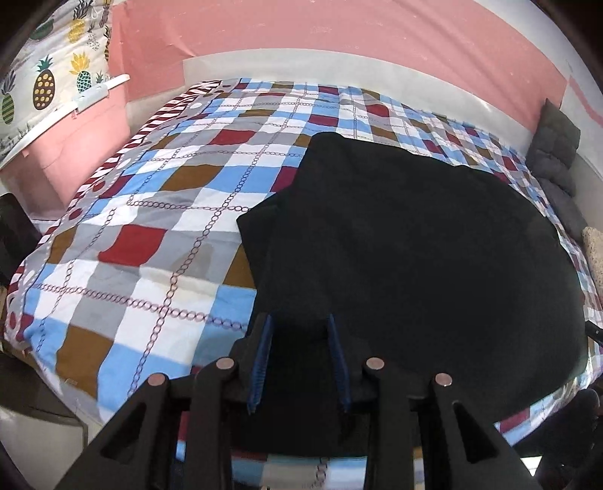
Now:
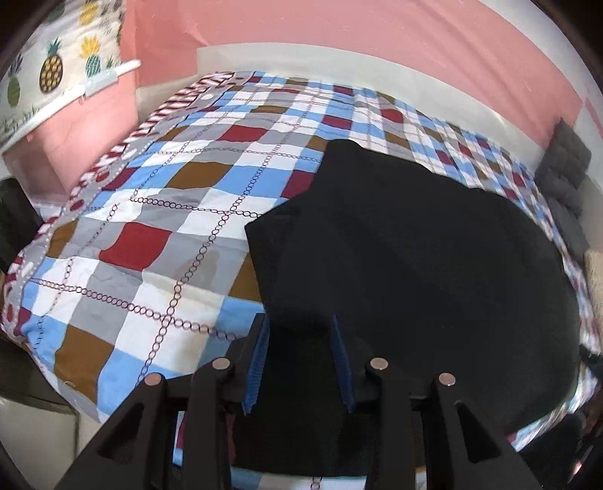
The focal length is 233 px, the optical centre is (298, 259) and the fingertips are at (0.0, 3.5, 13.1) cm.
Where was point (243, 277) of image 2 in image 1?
[237, 266]
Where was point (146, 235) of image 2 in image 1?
[143, 234]
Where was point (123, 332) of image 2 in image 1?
[122, 326]
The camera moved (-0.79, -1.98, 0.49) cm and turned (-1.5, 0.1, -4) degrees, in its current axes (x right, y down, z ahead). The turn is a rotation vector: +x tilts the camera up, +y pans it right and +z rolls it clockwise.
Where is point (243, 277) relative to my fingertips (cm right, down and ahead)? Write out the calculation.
Match in image 1: (237, 266)
Lens distortion: small
Without the rotation = (237, 266) rotated by (1.5, -0.1, 4) degrees = (236, 256)
Disparity in y = 256 − 277 = -21 px
Pixels from centre = 256 − 259 = -3 px
Depth = (focal length × move down − pixels from centre × move ahead) / disparity = (233 × (-1.98) − (-3) × 0.49) / (-21) = (-461.34 − (-1.47)) / (-21) = -459.87 / (-21) = 21.9 cm
Right of the camera = (x − centre x) × depth / focal length = (243 − 298) × 21.9 / 233 = -5.2 cm
Down from the camera = (y − centre y) × depth / focal length = (277 − 259) × 21.9 / 233 = 1.7 cm
Offset = (right, down, depth) − fingertips = (-5.2, 1.7, 21.9) − (0.0, 3.5, 13.1) = (-5.2, -1.8, 8.8) cm
Between the fingers? no
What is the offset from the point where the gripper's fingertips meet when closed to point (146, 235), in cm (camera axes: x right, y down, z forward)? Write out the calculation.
Match in image 1: (143, 234)
Lens distortion: too large to triangulate
Depth ≈ 22.0 cm
Right of the camera ≈ -17.0 cm
Down from the camera ≈ -2.7 cm
Offset = (right, down, depth) − fingertips = (-17.0, -2.7, 22.0) − (0.0, 3.5, 13.1) = (-17.0, -6.2, 8.9) cm
Between the fingers? no
